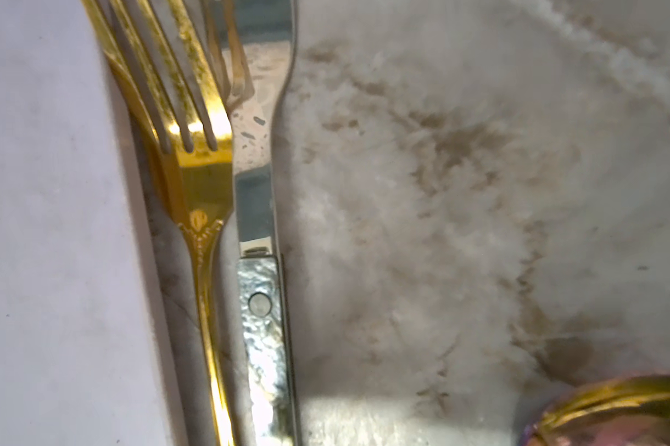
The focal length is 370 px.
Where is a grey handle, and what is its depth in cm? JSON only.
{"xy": [261, 289], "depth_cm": 10.5}
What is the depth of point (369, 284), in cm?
10.4
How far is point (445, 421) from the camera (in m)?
0.11
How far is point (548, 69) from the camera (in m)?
0.09
